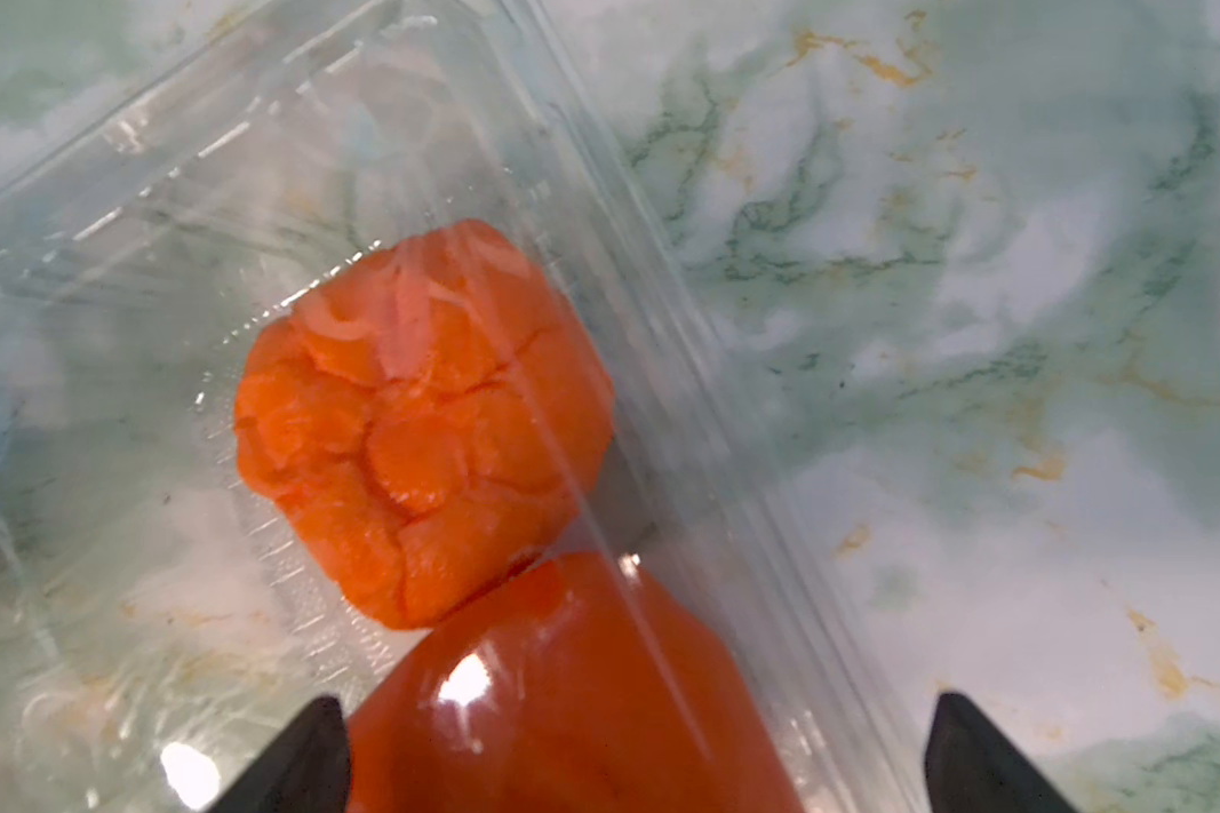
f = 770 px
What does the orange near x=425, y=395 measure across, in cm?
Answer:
roughly 5.9 centimetres
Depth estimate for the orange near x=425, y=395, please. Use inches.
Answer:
roughly 5.1 inches
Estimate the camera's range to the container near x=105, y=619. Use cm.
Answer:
roughly 18.2 centimetres
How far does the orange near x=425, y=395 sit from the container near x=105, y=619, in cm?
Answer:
roughly 11.8 centimetres
